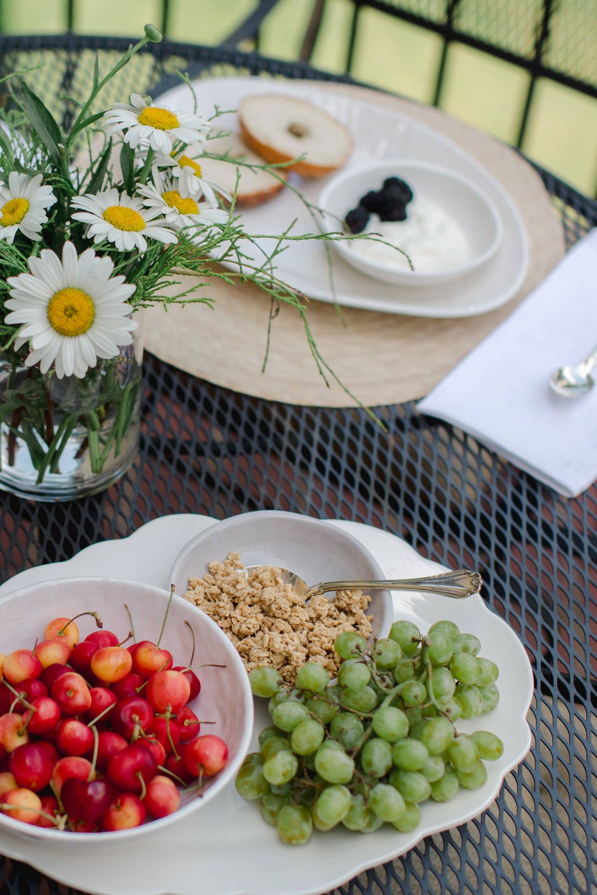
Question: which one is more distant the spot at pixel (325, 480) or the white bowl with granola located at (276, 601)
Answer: spot at pixel (325, 480)

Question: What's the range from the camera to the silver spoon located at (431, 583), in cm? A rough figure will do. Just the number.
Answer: 72

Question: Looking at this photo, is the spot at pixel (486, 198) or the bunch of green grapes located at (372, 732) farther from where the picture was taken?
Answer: spot at pixel (486, 198)

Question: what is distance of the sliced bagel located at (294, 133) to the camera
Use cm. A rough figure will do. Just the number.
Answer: 107

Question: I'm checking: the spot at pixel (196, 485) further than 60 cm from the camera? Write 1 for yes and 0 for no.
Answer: 1

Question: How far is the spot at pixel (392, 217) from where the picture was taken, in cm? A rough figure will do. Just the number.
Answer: 99

